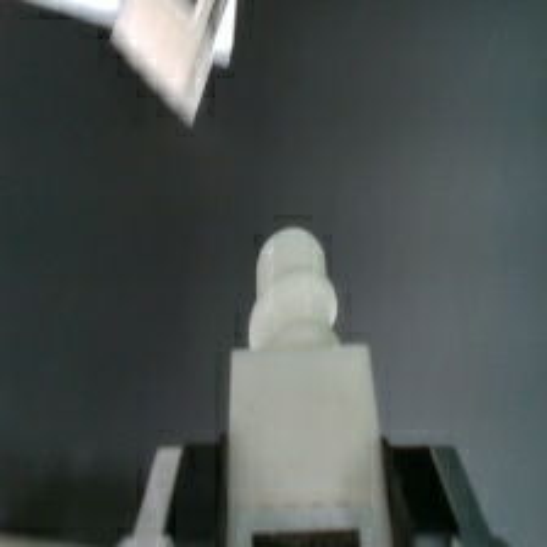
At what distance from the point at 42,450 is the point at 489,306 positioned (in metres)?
0.233

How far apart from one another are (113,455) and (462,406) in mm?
183

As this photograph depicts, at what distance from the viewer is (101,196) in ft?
0.613

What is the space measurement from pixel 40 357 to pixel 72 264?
0.030m

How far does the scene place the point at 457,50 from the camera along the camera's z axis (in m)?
0.196

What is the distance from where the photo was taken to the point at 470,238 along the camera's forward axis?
0.202 m

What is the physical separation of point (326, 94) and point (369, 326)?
0.071 meters

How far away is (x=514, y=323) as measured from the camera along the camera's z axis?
207 millimetres

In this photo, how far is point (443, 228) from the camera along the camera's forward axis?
20.1cm

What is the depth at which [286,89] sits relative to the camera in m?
0.188

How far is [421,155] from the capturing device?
19.8 cm

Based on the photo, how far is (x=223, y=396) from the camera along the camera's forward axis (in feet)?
0.650

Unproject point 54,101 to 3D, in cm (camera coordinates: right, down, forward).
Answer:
(-10.5, -4.5, 18.3)

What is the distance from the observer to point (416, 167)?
19.8cm

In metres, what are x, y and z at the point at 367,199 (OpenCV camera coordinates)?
(0.046, -0.020, 0.197)

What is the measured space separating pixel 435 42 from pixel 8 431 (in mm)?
239

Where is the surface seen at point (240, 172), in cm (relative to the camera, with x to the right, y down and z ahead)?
(-1.8, -2.7, 18.8)

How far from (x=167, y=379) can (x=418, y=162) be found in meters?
0.142
